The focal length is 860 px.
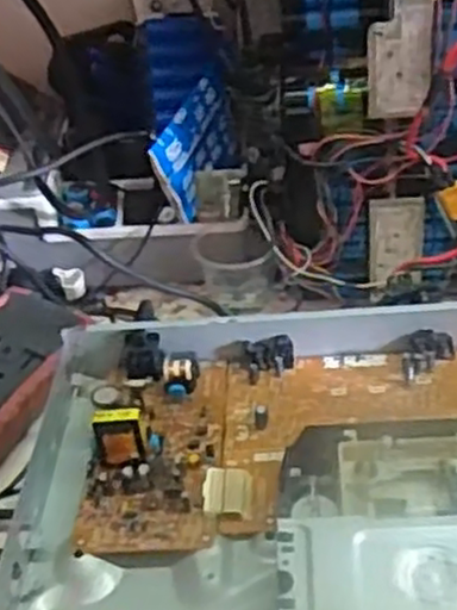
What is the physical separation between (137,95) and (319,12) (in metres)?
0.222

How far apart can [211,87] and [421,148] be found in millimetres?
183

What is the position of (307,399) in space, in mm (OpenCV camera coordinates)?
(48, 58, 524)

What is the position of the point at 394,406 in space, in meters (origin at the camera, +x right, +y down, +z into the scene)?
(0.099, 0.061, 0.512)

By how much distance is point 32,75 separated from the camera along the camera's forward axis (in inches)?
32.08

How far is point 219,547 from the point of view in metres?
0.450

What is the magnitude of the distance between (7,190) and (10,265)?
0.065m

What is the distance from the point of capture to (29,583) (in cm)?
45.1

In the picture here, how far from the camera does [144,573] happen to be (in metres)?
0.456

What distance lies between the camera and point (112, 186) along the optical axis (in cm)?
72.7

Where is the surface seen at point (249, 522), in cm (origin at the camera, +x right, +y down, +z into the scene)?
(1.1, 11.6, 46.1)

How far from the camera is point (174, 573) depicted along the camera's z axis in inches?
17.67

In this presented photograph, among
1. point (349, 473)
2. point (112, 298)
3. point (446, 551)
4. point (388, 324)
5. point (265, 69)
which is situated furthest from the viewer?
point (112, 298)

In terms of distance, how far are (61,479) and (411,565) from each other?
0.733ft

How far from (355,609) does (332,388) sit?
173mm

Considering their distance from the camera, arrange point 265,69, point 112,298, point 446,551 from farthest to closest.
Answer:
point 112,298, point 265,69, point 446,551

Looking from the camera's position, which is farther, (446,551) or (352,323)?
(352,323)

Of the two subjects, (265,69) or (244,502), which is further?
(265,69)

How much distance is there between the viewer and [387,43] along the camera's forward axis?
0.527 meters

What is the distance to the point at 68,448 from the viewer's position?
1.756 ft

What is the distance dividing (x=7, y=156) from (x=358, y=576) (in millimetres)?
480

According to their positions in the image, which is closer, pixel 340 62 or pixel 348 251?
pixel 340 62

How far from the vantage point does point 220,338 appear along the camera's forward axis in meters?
0.548
